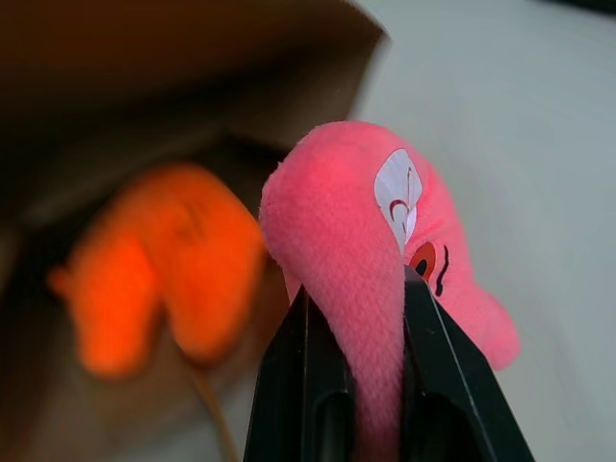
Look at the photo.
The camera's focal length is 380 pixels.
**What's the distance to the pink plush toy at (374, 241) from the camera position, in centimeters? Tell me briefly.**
The estimated depth of the pink plush toy at (374, 241) from the camera is 6cm.

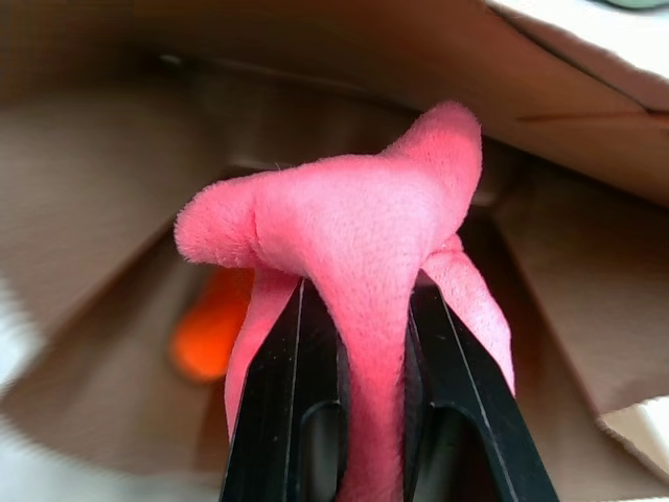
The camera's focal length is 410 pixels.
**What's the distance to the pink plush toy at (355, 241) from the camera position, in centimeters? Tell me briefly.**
The estimated depth of the pink plush toy at (355, 241) from the camera is 7cm.

